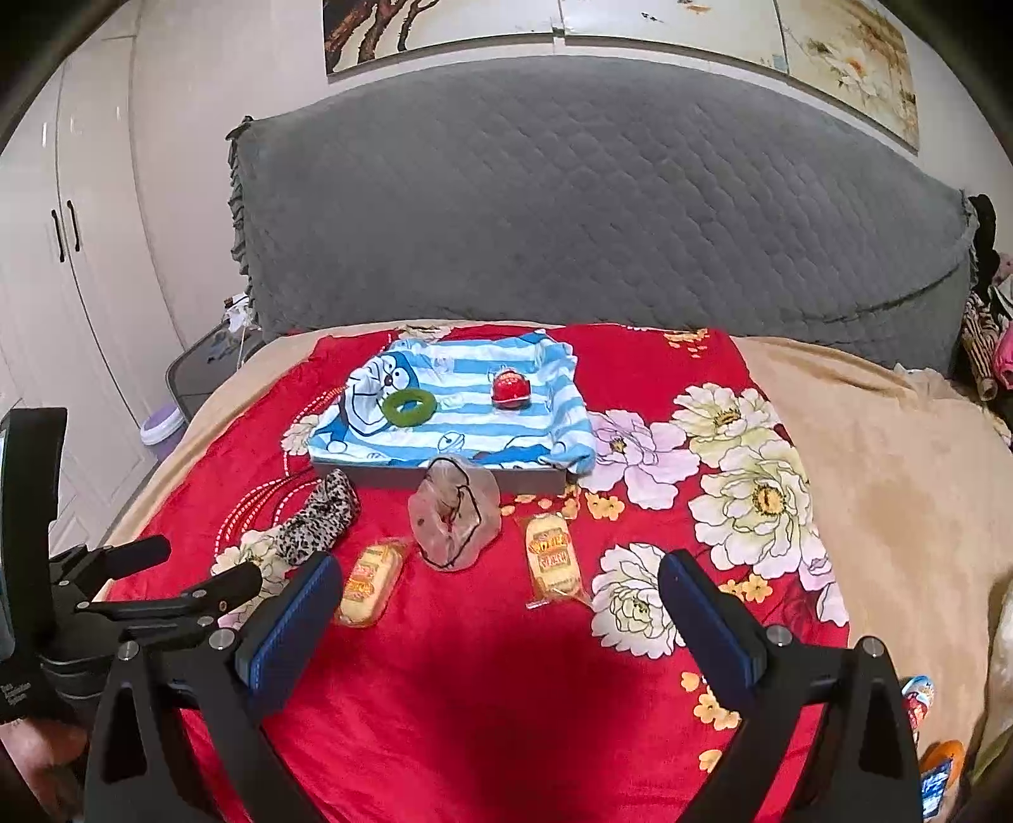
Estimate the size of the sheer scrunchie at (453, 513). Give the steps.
Physical size ≈ 10.1 cm
Opposite edges: (426, 559), (483, 468)
Size in the image = √((483 − 426)² + (559 − 468)²) = 107 px
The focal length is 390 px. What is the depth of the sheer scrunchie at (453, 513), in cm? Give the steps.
Distance from the camera = focal length × physical size ÷ size in the image = 390 × 10.1 ÷ 107 = 36.8 cm
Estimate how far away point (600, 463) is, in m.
0.41
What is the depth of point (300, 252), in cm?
73.9
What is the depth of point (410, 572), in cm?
34.0
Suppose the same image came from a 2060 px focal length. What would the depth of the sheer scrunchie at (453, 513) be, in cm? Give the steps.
Distance from the camera = focal length × physical size ÷ size in the image = 2060 × 10.1 ÷ 107 = 194.4 cm
